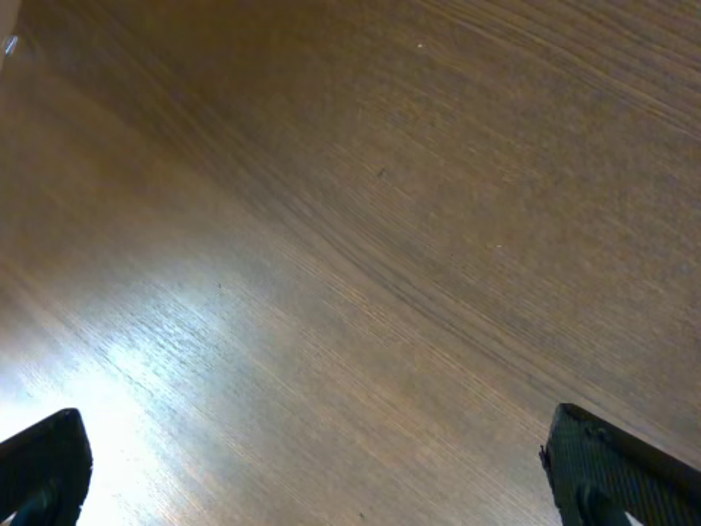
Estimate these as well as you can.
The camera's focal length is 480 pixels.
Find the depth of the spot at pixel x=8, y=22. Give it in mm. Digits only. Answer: 408
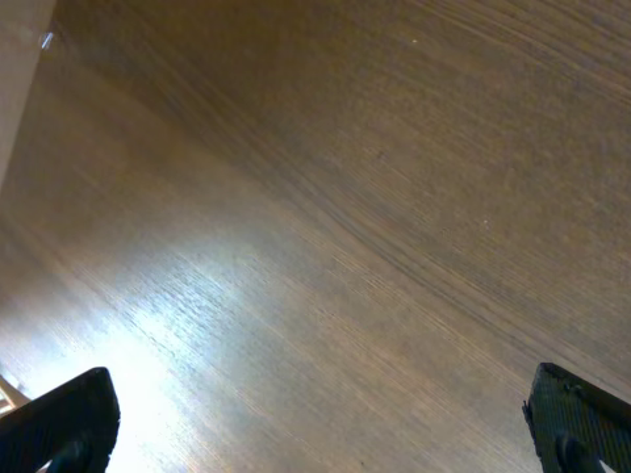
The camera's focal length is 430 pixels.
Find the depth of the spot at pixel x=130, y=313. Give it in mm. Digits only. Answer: 434
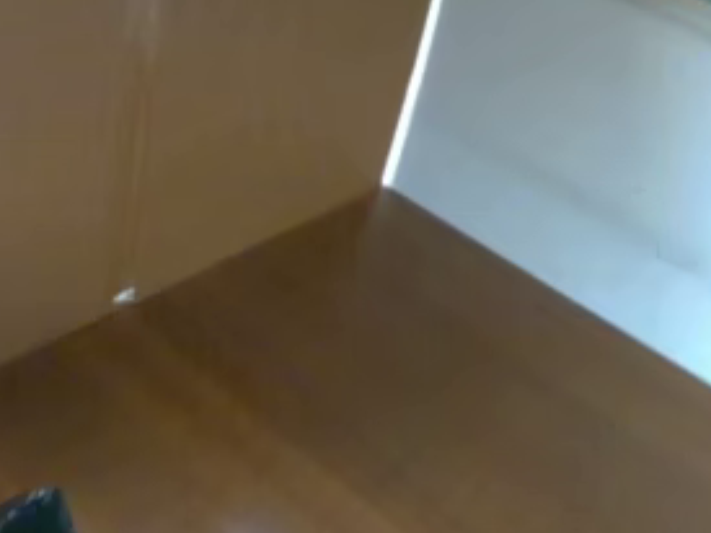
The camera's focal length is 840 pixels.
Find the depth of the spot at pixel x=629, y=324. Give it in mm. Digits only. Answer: 979
